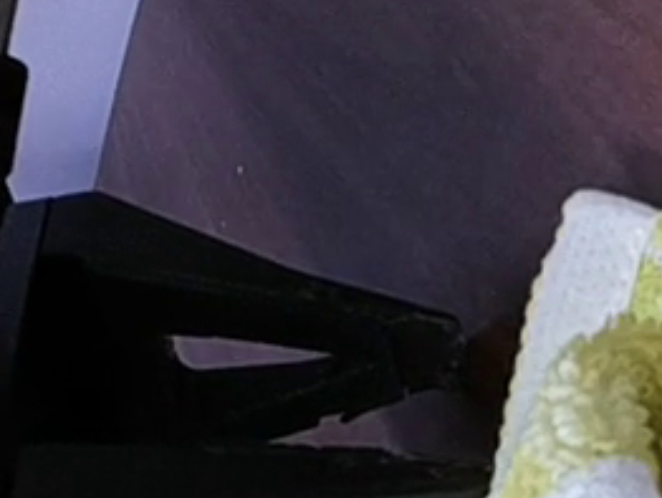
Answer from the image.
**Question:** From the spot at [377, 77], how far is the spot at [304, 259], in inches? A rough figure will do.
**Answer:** 2

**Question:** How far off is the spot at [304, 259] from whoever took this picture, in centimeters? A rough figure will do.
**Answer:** 23

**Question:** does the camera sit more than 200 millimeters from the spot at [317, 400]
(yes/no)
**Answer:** No

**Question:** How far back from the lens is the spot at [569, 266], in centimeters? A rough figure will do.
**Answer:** 13

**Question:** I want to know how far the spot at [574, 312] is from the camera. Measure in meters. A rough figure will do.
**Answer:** 0.12

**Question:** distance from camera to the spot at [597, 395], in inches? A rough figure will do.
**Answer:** 3

